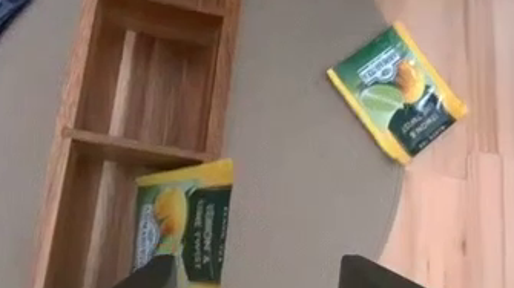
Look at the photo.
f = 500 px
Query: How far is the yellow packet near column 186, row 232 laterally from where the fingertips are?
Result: Seen from the wrist camera, the yellow packet near column 186, row 232 is offset from the fingertips by 26 mm to the left.
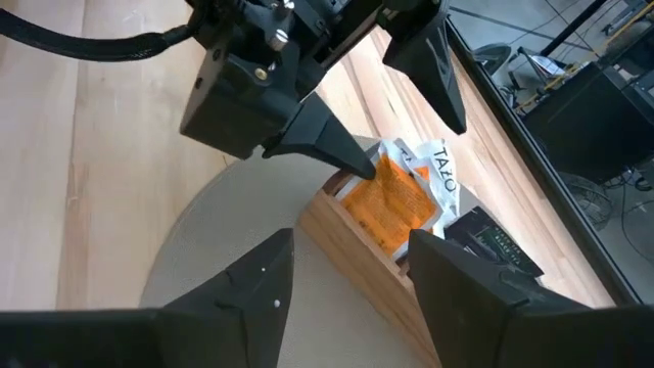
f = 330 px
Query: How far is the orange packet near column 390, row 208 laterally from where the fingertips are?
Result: Seen from the wrist camera, the orange packet near column 390, row 208 is offset from the fingertips by 36 mm to the right.
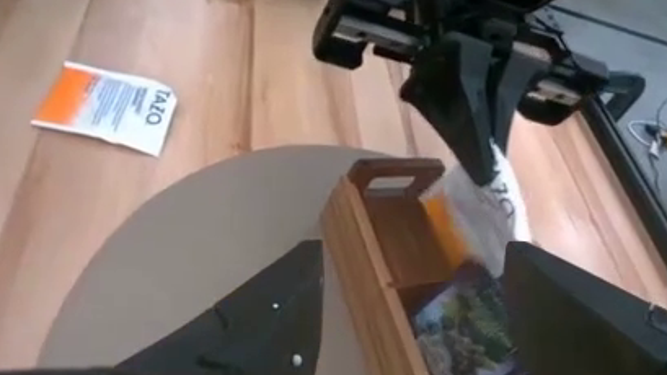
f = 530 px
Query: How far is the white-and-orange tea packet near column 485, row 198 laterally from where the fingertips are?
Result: Seen from the wrist camera, the white-and-orange tea packet near column 485, row 198 is offset from the fingertips by 49 mm to the right.
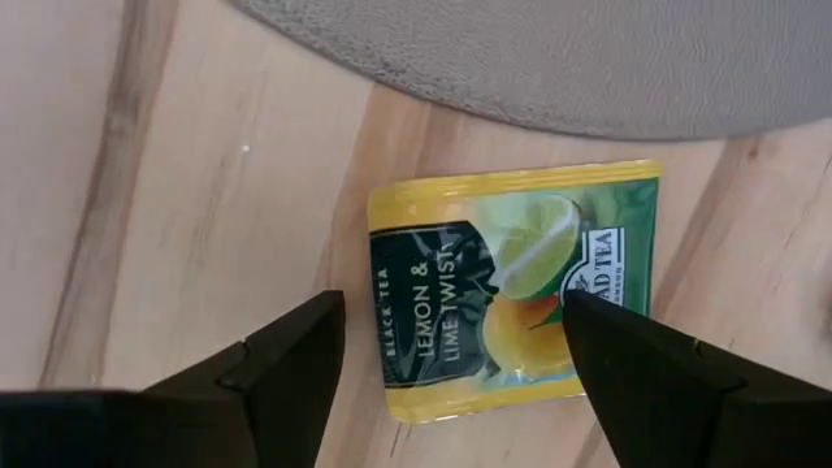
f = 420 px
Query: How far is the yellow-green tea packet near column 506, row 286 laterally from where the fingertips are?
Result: Seen from the wrist camera, the yellow-green tea packet near column 506, row 286 is offset from the fingertips by 11 mm to the right.
